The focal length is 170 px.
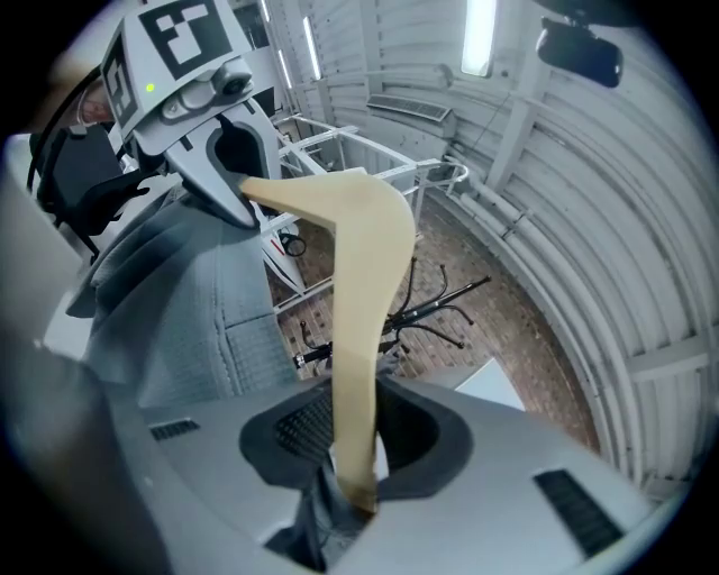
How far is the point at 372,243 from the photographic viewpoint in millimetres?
94

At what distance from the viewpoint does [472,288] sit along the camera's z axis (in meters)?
0.535

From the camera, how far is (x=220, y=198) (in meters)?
0.101

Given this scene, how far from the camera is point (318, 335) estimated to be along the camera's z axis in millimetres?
1104

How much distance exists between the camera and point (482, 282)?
500 mm

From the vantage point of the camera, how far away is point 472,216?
1192 mm

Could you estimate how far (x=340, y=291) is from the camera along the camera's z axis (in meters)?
0.097

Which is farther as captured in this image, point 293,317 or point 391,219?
point 293,317

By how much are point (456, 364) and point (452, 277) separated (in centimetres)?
61.2

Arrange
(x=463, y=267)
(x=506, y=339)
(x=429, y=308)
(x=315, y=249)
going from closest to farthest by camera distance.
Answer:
(x=429, y=308)
(x=506, y=339)
(x=463, y=267)
(x=315, y=249)

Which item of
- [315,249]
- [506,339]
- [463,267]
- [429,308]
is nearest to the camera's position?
[429,308]

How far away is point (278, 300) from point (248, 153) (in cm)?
122.6

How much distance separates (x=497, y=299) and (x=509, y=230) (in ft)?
1.701

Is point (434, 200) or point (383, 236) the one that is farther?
point (434, 200)

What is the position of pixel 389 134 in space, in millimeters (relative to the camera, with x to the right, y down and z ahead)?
(332, -1770, 1558)

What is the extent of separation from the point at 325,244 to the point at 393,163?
2.799ft

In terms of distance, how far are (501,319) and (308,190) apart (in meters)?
1.404

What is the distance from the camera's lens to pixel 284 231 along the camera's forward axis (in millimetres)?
1069

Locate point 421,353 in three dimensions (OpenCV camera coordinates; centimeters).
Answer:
(38.1, 41.3, 98.4)

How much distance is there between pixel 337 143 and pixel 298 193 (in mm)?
1566

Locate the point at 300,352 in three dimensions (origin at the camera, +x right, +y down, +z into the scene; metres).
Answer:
(-0.403, 0.438, 1.065)

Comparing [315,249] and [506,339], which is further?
[315,249]

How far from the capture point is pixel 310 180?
111mm
